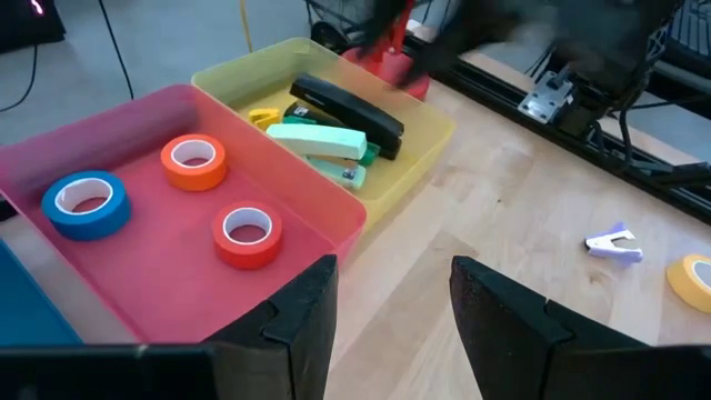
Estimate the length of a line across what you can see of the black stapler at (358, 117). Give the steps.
True size ~ 15.1 cm
Edges: (298, 77), (400, 145)
Size in pixels = sqrt((400 - 298)**2 + (145 - 77)**2) = 123 px
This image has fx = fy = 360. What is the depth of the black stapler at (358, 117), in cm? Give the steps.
Depth = focal length * true size / size in pixels = 360 * 15.1 / 123 = 44.2 cm
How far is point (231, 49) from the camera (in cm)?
239.0
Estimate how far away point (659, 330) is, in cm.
36.1
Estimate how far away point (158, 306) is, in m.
0.292
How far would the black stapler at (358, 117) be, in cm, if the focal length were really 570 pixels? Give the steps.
Depth = focal length * true size / size in pixels = 570 * 15.1 / 123 = 70.0 cm
